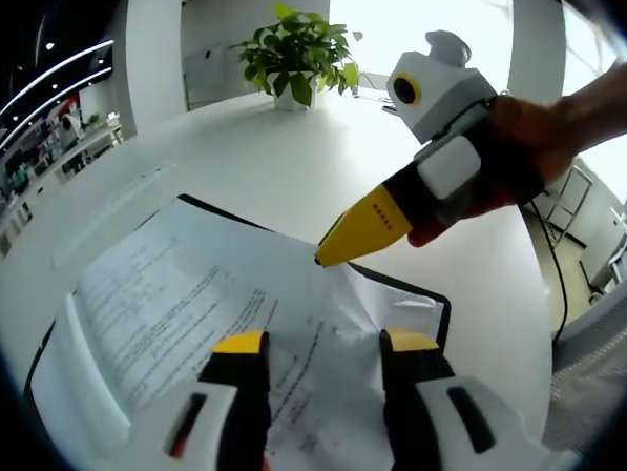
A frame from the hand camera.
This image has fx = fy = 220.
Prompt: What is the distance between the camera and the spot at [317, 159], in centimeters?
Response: 32 centimeters

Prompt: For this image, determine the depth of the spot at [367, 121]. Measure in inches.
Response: 21 inches

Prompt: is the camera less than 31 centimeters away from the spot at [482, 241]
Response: yes

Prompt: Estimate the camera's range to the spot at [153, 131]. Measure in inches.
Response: 23 inches

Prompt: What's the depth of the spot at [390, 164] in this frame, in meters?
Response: 0.32 meters

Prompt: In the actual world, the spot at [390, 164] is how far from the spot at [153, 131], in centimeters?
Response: 80 centimeters

